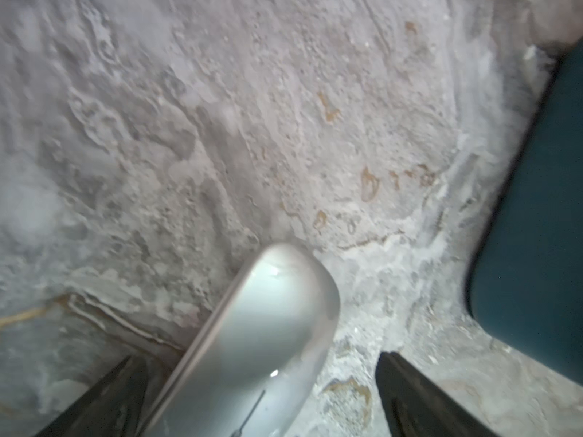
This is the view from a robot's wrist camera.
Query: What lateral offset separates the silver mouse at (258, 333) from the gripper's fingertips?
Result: left 0.2cm
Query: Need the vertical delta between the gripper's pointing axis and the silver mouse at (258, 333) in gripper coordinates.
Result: up 0.8cm
